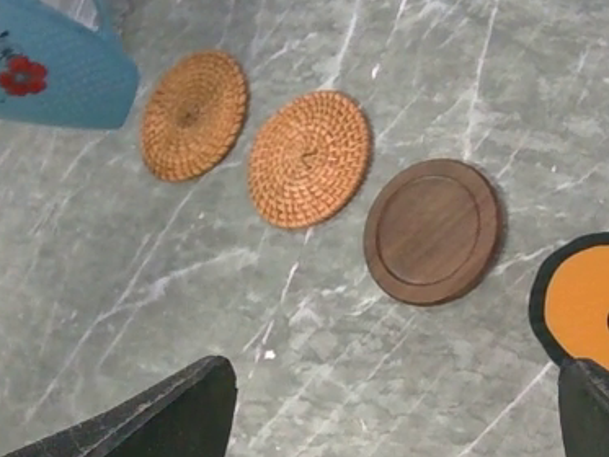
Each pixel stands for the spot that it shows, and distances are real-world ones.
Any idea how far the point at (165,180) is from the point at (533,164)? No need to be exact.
It's about 30 cm.

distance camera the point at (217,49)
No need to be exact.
Somewhere near 58 cm.

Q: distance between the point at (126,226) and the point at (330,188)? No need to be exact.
The distance is about 20 cm.

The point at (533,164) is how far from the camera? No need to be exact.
The depth is 39 cm.

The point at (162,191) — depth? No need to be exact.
Looks like 58 cm.

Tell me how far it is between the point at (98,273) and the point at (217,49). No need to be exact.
Looks like 20 cm.

